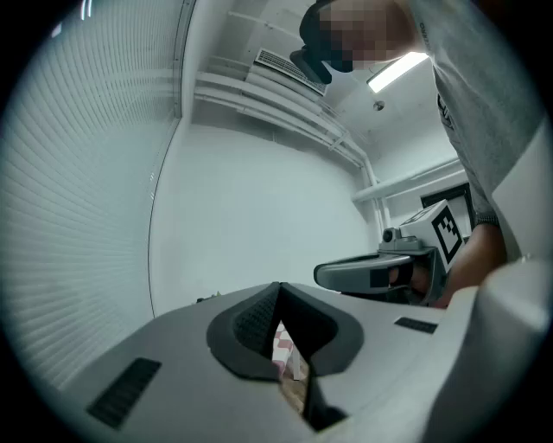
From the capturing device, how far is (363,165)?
2.35m

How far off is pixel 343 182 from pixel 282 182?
145.8 centimetres

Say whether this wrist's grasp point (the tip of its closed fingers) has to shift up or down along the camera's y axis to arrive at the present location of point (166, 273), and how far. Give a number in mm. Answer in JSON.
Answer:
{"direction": "down", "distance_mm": 376}

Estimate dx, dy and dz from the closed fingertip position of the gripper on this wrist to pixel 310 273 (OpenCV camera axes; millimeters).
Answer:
(382, 613, 1367)

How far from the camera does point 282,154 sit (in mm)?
1678

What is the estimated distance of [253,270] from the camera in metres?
1.16

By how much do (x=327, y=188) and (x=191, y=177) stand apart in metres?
1.88

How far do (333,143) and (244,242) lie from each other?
198.5cm

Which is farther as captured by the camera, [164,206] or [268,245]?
[268,245]

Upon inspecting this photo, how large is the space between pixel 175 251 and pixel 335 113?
9.101 feet

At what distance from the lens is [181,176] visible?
1.00 meters

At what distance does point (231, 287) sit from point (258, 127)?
77.03 inches

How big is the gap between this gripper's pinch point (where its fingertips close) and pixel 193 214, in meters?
1.16

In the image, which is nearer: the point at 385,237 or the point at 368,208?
the point at 385,237

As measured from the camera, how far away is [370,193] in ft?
6.78

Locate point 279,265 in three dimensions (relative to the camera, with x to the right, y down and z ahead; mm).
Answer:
(13, 483, 1304)

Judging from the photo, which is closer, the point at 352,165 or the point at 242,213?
the point at 242,213

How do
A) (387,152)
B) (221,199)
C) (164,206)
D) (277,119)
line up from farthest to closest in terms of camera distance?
1. (387,152)
2. (277,119)
3. (221,199)
4. (164,206)

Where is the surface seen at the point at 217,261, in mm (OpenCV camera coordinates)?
(-521, 369, 1024)

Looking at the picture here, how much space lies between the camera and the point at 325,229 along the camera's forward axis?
1.76 metres

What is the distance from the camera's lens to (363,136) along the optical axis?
2.12m

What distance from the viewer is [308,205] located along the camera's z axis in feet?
5.58

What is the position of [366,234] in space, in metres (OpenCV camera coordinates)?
(1.832, 0.338, 2.387)

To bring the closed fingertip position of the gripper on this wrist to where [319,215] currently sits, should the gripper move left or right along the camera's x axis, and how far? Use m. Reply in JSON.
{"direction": "right", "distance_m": 0.559}

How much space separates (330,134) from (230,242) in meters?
2.05

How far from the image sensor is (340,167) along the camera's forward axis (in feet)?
7.88

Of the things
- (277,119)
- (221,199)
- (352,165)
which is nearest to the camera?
(221,199)
